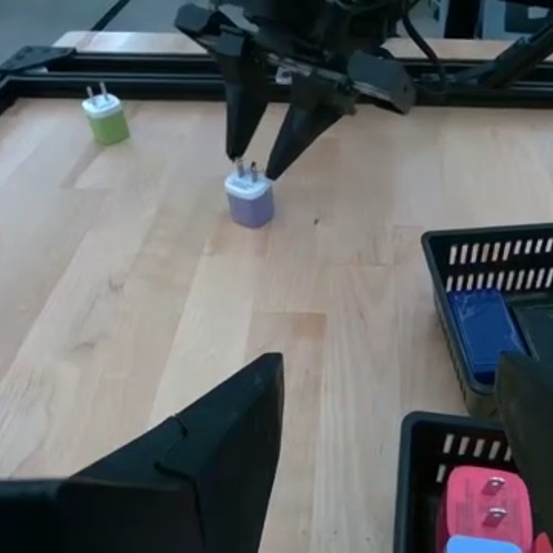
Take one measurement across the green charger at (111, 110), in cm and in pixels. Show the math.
True size ≈ 3.4 cm
Edges: (88, 120), (124, 106)
Size in pixels = √((124 − 88)² + (120 − 106)²) = 39 px
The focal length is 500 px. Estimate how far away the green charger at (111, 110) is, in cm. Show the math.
Distance from the camera = focal length × true size ÷ size in pixels = 500 × 3.4 ÷ 39 = 43.6 cm
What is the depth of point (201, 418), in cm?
7.4
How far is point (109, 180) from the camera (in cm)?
42.4
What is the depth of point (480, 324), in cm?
29.6
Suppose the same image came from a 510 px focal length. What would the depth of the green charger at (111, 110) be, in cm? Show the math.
Distance from the camera = focal length × true size ÷ size in pixels = 510 × 3.4 ÷ 39 = 44.5 cm
